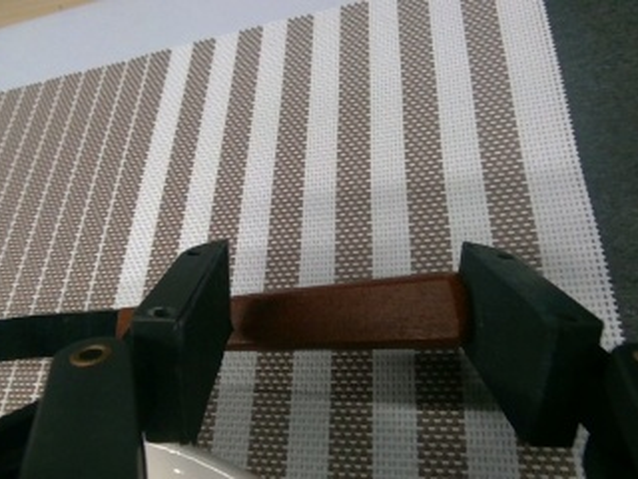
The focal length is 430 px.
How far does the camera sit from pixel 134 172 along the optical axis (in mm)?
170

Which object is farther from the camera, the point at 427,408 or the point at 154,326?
the point at 427,408

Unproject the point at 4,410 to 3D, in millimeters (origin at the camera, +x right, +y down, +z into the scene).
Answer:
(-108, 59, 142)

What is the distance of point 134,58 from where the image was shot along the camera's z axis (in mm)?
199

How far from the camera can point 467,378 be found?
0.111 metres

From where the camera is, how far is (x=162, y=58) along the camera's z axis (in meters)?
0.194

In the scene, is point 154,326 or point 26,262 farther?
point 26,262

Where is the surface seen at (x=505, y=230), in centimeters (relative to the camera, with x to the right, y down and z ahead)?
(5.2, -0.3, 12.3)

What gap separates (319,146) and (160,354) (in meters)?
0.101

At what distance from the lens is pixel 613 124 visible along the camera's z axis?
0.893 m

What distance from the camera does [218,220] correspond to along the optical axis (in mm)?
150

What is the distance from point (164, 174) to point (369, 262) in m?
0.089

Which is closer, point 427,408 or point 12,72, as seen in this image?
point 427,408

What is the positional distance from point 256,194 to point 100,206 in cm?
6.7

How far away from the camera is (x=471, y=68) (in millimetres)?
147

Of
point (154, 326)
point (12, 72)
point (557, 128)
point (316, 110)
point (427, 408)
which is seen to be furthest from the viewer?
point (12, 72)

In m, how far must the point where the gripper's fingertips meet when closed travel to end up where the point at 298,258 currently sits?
0.026

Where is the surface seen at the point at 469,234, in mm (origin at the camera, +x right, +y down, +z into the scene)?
(43, -1, 126)

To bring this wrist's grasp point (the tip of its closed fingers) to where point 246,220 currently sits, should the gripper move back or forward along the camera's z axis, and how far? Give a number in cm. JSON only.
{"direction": "forward", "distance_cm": 3.5}

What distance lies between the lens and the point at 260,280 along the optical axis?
0.137m

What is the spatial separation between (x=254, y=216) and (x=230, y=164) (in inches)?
1.00

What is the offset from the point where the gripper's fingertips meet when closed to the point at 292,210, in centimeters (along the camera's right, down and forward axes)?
(-1.3, -1.8, 3.1)

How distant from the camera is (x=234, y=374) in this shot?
0.127 meters

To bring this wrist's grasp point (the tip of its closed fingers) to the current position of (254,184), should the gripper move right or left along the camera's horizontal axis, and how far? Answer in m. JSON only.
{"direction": "left", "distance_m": 0.027}

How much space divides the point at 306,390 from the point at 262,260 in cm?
4.3

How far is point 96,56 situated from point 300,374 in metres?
0.186

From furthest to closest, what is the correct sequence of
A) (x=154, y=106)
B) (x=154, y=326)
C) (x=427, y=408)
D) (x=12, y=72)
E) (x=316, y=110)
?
(x=12, y=72), (x=154, y=106), (x=316, y=110), (x=427, y=408), (x=154, y=326)
